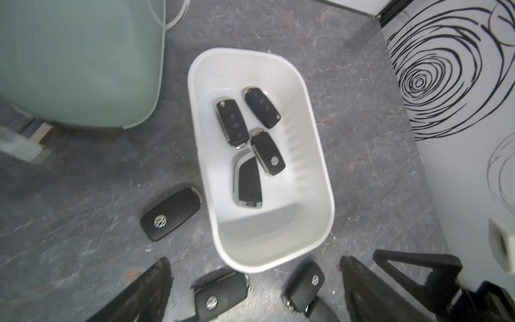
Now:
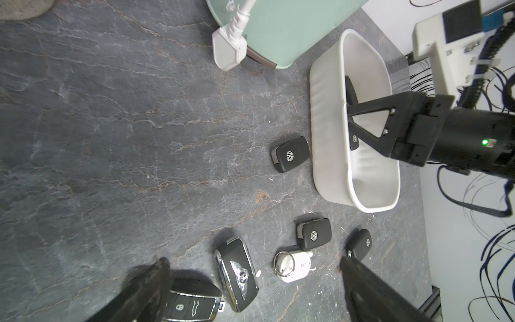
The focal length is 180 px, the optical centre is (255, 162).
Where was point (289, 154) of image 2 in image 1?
[159, 220]
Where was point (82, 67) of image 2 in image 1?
out of view
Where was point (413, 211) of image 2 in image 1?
[412, 206]
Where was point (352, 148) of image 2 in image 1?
[272, 173]
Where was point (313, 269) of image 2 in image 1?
out of view
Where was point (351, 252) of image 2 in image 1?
[290, 298]
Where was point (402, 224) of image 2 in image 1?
[392, 231]
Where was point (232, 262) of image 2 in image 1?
out of view
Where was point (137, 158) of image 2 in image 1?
out of view
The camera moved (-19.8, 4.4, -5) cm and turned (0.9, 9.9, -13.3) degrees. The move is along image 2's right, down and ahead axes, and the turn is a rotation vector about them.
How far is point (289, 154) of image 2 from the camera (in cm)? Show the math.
Match in image 1: (159, 220)
Lens distortion: small
Without the rotation = (159, 220) rotated by (-0.9, -9.9, 13.3) degrees = (101, 200)
Shift in x = 101 − 289 = -188 px
Pixels from centre = 101 − 255 = -154 px
Depth = (focal length × move right − pixels from centre × move ahead) ÷ shift = (180 × (-19.8) − (-154) × (-5)) ÷ (-188) = (-3564 − 770) ÷ (-188) = -4334 ÷ (-188) = 23.1 cm
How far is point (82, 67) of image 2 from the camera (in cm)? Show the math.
Match in image 1: out of view, so can't triangulate
Depth ≈ 13.9 cm
